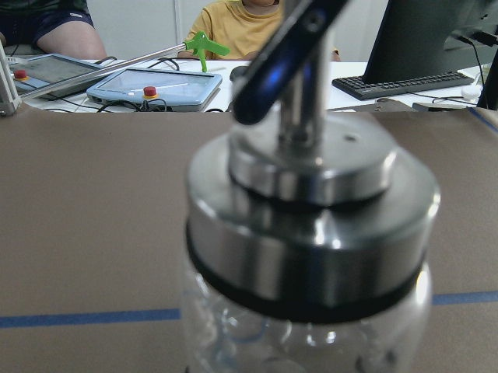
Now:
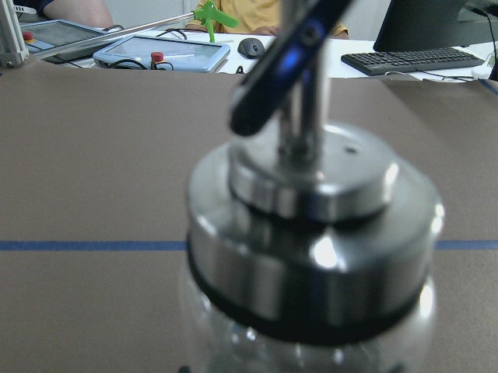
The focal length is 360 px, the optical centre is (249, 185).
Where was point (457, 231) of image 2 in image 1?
[450, 283]
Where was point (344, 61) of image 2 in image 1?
[334, 86]
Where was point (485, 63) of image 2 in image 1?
[474, 82]
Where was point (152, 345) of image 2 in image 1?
out of view
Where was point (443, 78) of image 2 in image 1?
[433, 99]
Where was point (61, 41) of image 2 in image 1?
[55, 78]
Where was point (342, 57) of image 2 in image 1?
[333, 81]
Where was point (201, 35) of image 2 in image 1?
[193, 63]
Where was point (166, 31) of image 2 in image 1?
[158, 61]
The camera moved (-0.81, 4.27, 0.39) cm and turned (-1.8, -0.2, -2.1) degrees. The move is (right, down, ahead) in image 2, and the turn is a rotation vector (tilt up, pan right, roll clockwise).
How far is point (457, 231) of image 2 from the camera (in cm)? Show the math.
Same point in image 1: (450, 283)
Lens distortion: small
Corrected for the turn = (450, 283) rotated by (1.8, 0.2, 2.1) degrees = (446, 278)
Shift in y = 278 - 231 = 47 px
Pixels from centre = 278 - 185 = 93 px
Depth = (focal length * move down - pixels from centre * move ahead) / shift = (360 * 4.27 - 93 * 0.39) / 47 = (1537.2 - 36.27) / 47 = 1500.93 / 47 = 31.9 cm
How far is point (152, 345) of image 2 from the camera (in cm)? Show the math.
Same point in image 1: out of view, so can't triangulate
Estimated depth ~ 21.6 cm
